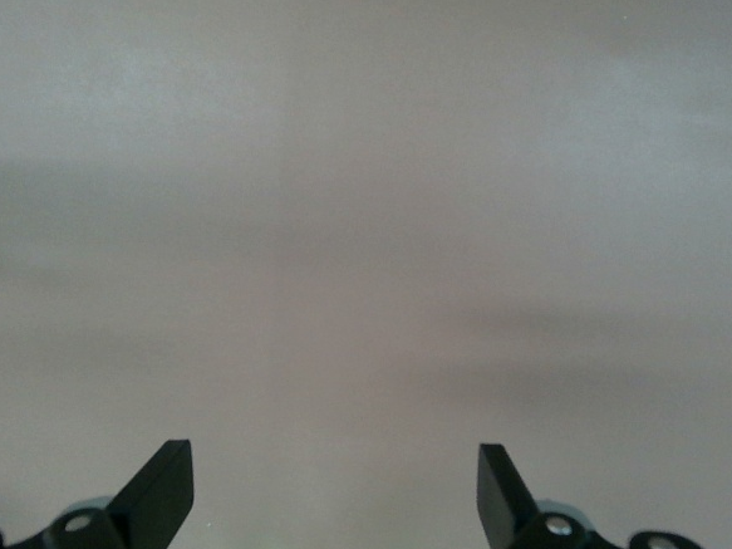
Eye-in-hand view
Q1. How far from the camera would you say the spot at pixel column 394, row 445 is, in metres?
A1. Along the camera's viewing axis, the spot at pixel column 394, row 445 is 0.614 m out.

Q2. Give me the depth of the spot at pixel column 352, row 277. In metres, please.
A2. The spot at pixel column 352, row 277 has a depth from the camera of 0.568 m.

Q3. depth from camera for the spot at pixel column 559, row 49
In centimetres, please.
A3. Along the camera's viewing axis, the spot at pixel column 559, row 49 is 52.0 cm out.

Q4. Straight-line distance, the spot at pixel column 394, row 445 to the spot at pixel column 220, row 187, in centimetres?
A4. As the crow flies, the spot at pixel column 394, row 445 to the spot at pixel column 220, row 187 is 37.8 cm.

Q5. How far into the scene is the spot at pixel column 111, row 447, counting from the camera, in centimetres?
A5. Looking through the camera, the spot at pixel column 111, row 447 is about 60.9 cm away.

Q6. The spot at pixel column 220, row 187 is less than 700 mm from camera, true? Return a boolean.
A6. true

